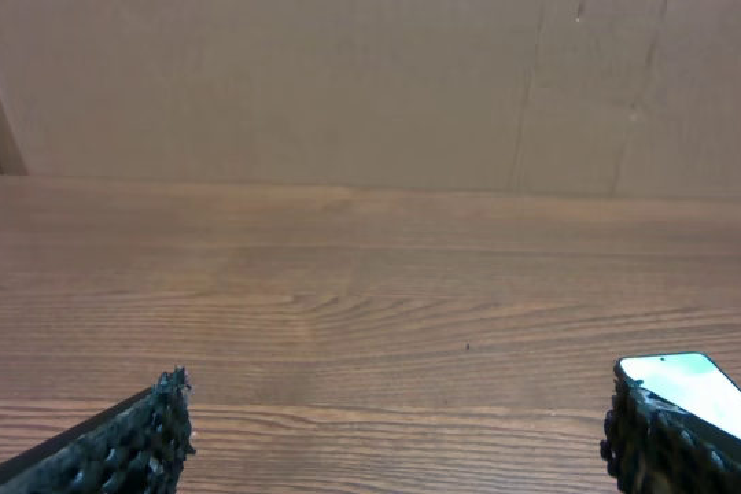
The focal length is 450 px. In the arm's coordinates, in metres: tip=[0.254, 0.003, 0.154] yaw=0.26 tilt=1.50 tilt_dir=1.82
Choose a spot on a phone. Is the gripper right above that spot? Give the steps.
Phone: pixel (712, 395)
Spot straight below the gripper: below the image
Gap right in the image ≈ 0.226 m
Gap up in the image ≈ 0.149 m
Image right, in the arm's axes = (cos(yaw), sin(yaw)) = (cos(0.26), sin(0.26)) = (0.966, 0.257)
Image up, in the arm's axes = (-sin(yaw), cos(yaw)) = (-0.257, 0.966)
Move = gap right · image right + gap up · image up = 0.226 · (0.966, 0.257) + 0.149 · (-0.257, 0.966) = (0.180, 0.202) m
Target = tip + move = (0.254, 0.003) + (0.180, 0.202) = (0.434, 0.205) m
Length of the move = √(0.180² + 0.202²) = 0.271 m
Lined up (within 0.02 m)? 0.271 ≥ 0.02, so no
